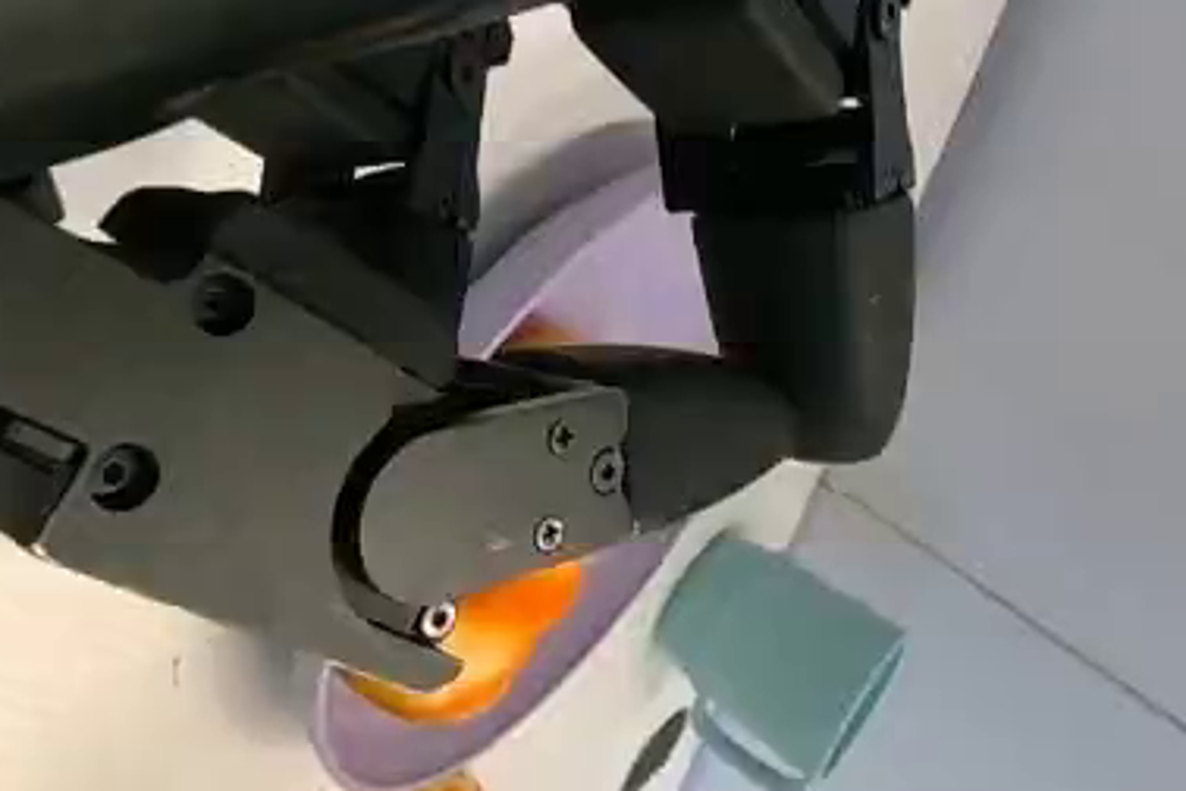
What would you say the width of the mug @ (x=779, y=663) is?
Options: 0.064 metres | 0.041 metres | 0.098 metres
Answer: 0.098 metres
What's the distance to the mug @ (x=779, y=663) from the camera position?
Options: 0.958 metres | 0.523 metres
Answer: 0.523 metres
